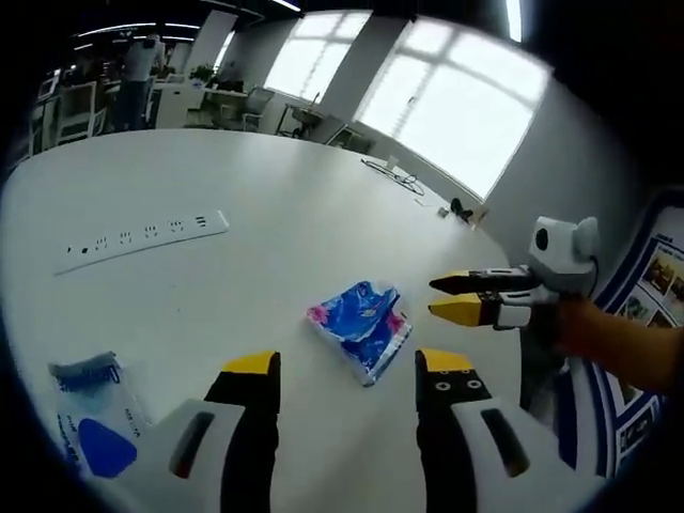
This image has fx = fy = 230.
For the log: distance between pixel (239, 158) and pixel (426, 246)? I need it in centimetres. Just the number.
57.1
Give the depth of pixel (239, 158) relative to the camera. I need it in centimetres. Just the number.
51.9
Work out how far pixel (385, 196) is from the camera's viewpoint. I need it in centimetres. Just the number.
81.2
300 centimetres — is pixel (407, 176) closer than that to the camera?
Yes
